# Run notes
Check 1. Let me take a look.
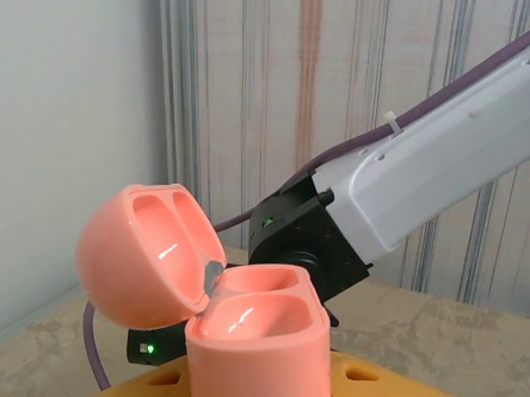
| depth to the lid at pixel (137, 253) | 0.06 m |
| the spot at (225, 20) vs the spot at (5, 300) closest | the spot at (5, 300) |
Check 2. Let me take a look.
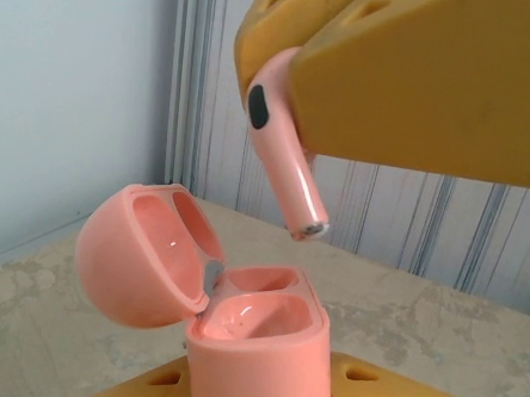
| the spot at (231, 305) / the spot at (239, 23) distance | 0.77 m |
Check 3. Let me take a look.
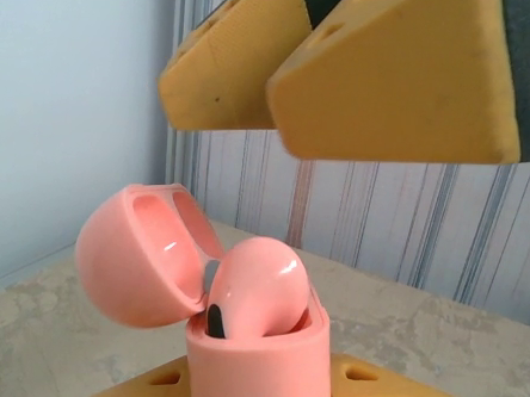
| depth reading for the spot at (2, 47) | 0.59 m |
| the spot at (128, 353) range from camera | 0.49 m |
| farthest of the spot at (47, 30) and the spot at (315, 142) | the spot at (47, 30) |
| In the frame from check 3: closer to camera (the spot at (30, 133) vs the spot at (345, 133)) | the spot at (345, 133) |
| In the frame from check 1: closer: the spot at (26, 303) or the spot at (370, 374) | the spot at (370, 374) |
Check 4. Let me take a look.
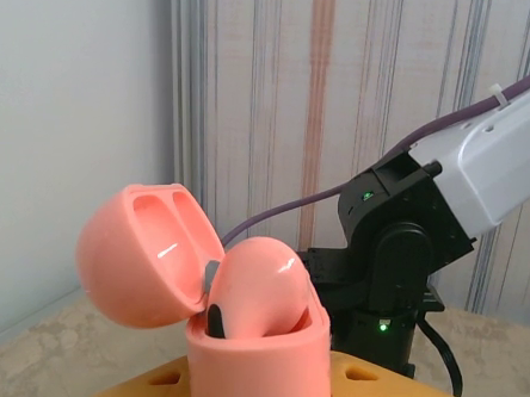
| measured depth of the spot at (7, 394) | 0.49 m |
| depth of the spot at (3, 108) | 0.62 m |
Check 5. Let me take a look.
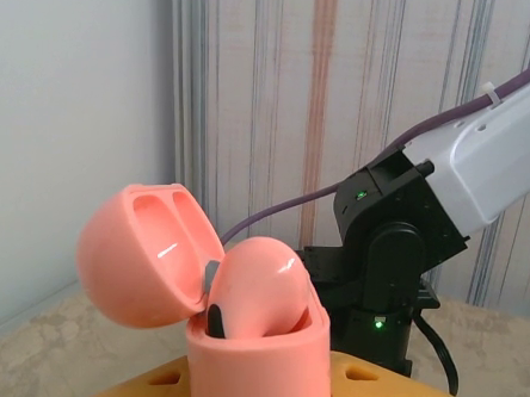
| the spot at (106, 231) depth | 0.07 m |
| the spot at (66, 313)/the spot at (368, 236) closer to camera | the spot at (368, 236) |
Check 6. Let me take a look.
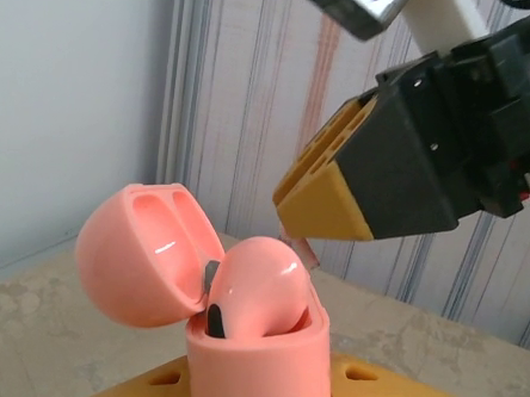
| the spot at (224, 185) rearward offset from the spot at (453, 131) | 0.68 m |
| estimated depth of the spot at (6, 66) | 0.60 m |
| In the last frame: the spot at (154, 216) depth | 0.08 m |
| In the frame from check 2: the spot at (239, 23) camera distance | 0.78 m |
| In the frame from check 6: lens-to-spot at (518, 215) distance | 0.67 m |
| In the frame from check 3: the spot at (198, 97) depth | 0.14 m |
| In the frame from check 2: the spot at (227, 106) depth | 0.83 m |
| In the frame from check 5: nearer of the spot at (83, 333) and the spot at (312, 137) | the spot at (83, 333) |
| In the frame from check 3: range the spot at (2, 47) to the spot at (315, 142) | 0.64 m |
